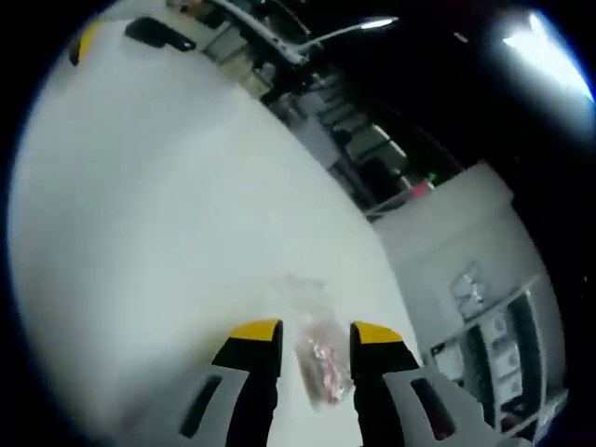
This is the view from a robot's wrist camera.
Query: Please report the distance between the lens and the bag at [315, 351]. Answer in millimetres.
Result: Somewhere near 155 millimetres.
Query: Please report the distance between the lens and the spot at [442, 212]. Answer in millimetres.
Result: Somewhere near 2330 millimetres.
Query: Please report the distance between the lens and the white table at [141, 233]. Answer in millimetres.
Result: Somewhere near 79 millimetres.
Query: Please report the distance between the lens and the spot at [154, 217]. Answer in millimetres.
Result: Somewhere near 90 millimetres.
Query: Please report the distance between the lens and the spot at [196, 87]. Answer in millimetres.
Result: Somewhere near 188 millimetres.
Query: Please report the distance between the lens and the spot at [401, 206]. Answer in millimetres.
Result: Somewhere near 2738 millimetres.
